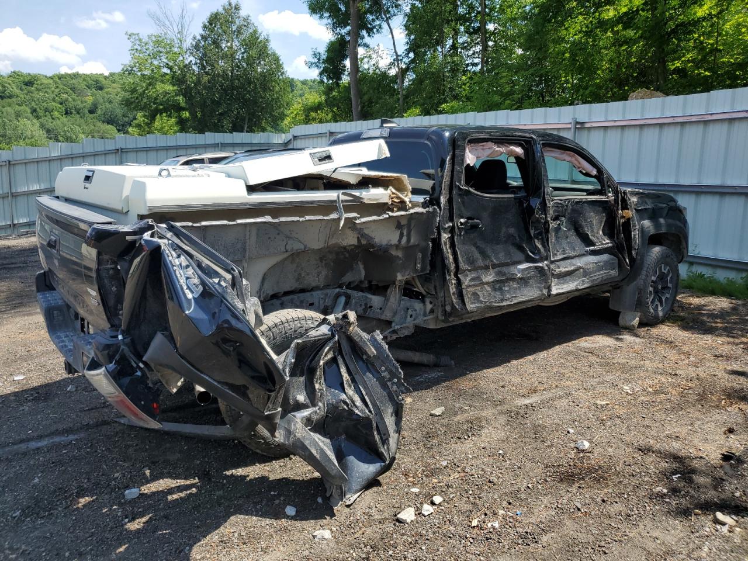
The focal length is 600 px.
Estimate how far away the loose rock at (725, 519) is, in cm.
302.0
